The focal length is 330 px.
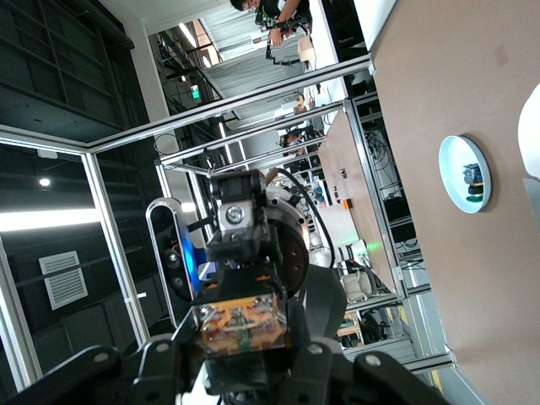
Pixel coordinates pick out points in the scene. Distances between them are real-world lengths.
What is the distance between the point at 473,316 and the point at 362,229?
1681mm

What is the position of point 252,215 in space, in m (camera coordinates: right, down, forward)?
(-0.010, 0.006, 0.167)

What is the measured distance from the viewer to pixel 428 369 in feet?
4.190

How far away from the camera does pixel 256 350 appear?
12.9 cm

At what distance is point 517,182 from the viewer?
588mm

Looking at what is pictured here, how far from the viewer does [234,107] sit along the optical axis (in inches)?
50.45

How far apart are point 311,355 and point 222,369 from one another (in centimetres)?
4.2

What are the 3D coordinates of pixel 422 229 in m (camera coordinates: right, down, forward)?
(0.541, 0.091, 1.172)

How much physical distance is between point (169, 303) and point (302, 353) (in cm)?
19.1

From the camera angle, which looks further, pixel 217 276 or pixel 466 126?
pixel 466 126

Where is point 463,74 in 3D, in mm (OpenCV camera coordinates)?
(390, -263, 659)

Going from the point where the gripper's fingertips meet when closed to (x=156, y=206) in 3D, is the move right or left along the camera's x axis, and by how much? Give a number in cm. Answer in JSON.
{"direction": "left", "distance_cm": 8.5}

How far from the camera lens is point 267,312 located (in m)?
0.129

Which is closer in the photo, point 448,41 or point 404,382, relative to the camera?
point 404,382

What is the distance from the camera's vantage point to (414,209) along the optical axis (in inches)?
46.81

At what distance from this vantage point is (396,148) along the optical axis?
119.9cm

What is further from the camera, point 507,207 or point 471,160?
point 471,160

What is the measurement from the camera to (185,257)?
10.82 inches

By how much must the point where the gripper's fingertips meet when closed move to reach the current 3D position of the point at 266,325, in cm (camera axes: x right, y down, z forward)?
(0.9, -1.2, -3.5)

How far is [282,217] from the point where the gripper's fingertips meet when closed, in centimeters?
14.4

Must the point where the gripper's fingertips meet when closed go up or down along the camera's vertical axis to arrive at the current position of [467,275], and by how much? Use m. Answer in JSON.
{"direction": "down", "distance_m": 0.140}

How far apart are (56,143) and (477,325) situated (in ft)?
5.001

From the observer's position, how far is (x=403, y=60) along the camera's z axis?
925mm

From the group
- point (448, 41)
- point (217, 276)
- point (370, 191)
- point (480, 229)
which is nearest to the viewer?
point (217, 276)

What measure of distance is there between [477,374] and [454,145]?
77.6 cm

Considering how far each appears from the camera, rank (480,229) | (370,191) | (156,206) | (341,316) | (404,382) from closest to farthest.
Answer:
(404,382) → (156,206) → (341,316) → (480,229) → (370,191)
